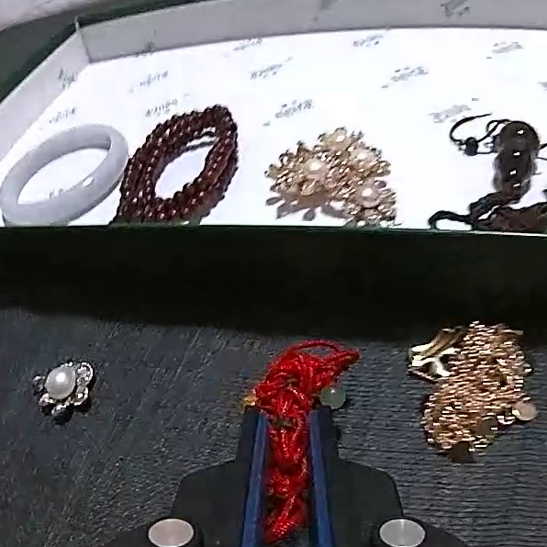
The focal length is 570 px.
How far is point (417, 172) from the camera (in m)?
0.208
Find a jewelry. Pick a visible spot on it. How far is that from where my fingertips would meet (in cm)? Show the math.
Where the fingertips would meet: pixel (292, 440), depth ≈ 12.9 cm
Jewelry: pixel (336, 179), depth ≈ 20.5 cm
Ahead = object depth - fingertip depth = 20.5 - 12.9 = 7.6 cm
Right of the fingertips ≈ 1.7 cm
Down from the fingertips ≈ -7.5 cm
Total distance = sqrt(ahead^2 + right^2 + down^2) = sqrt(7.6^2 + 1.7^2 + (-7.5)^2) = 10.8 cm
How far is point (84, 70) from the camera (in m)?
0.355
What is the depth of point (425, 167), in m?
0.209
